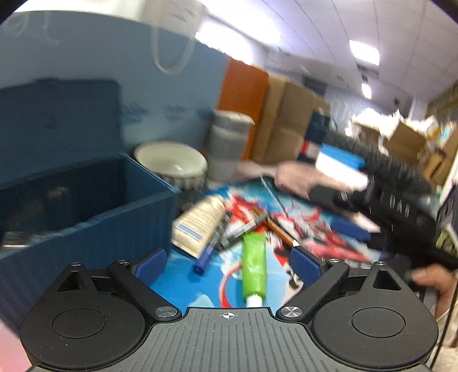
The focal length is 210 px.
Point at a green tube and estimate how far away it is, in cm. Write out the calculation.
Position in the image: (253, 265)
Edge pixels: (241, 268), (267, 268)
Size in pixels = 267 - 241 = 26 px
True size ≈ 3.2 cm
Depth = focal length * true size / size in pixels = 210 * 3.2 / 26 = 25.8 cm
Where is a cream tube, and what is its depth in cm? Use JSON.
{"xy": [200, 223], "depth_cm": 28.4}
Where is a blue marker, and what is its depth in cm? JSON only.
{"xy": [205, 256], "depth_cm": 24.8}
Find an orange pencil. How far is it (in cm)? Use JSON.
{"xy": [282, 233], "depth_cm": 33.4}
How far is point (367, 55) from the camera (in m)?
2.74
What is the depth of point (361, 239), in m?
0.23
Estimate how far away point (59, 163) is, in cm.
17.5
